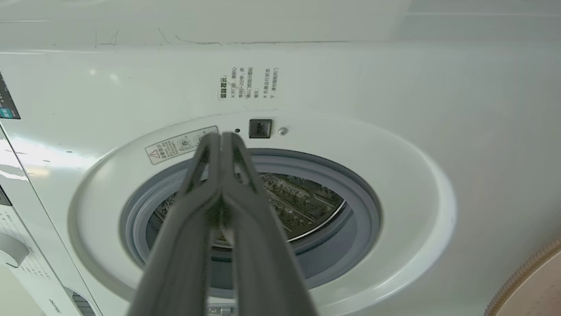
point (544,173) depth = 40.9 centimeters.
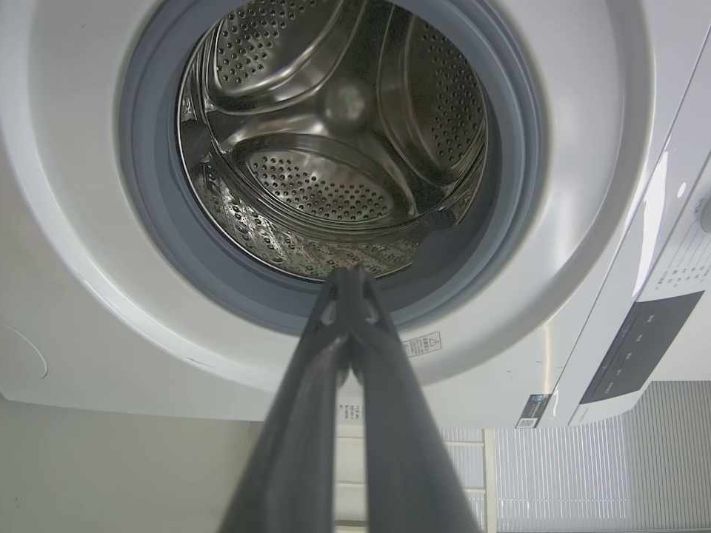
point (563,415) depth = 43.4 centimeters.
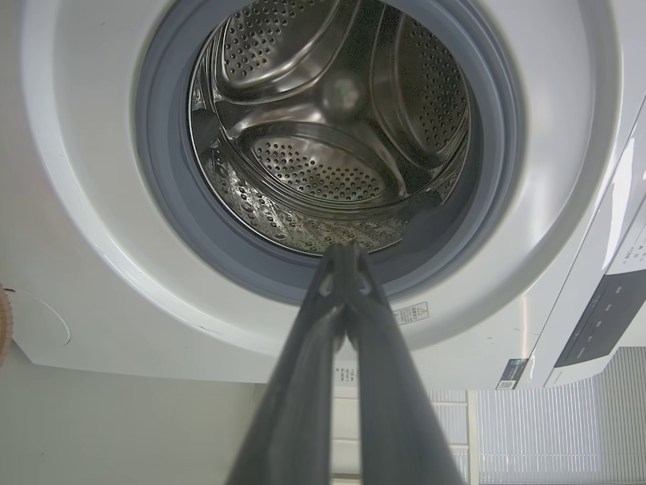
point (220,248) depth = 37.1 centimeters.
